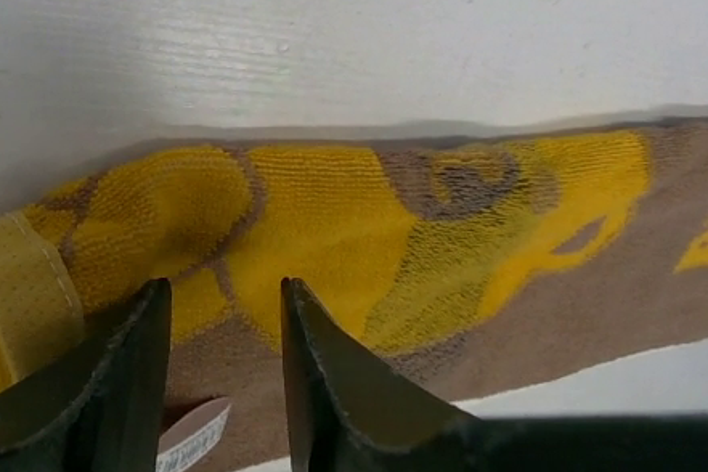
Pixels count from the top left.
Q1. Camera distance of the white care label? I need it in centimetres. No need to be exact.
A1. That's 18 cm.

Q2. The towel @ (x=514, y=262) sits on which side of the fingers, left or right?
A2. Right, judging by the image.

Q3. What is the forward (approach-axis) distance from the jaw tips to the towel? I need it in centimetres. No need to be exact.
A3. 4 cm forward.

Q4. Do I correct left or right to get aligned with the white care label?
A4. Left, I think.

